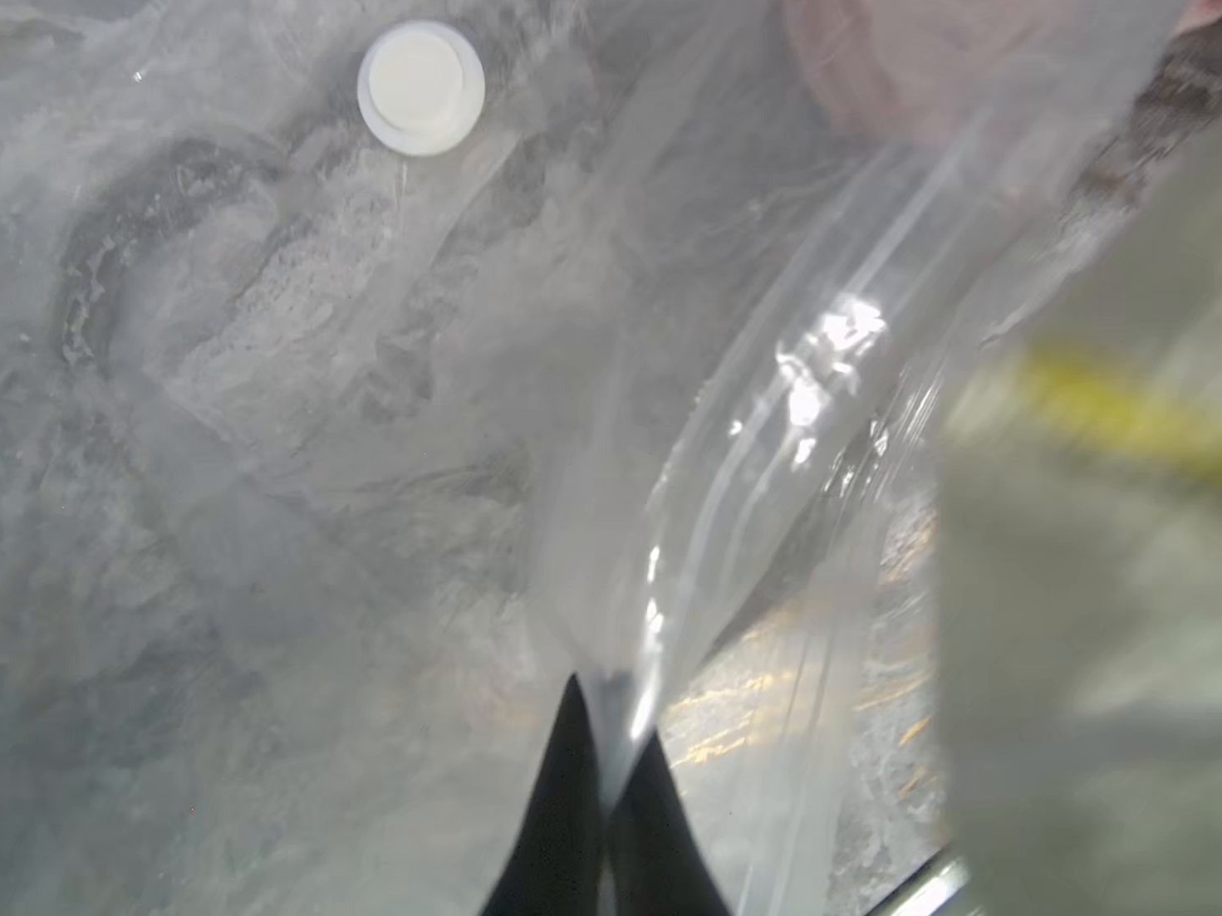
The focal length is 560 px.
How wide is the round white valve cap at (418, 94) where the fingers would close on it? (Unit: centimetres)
5.6 centimetres
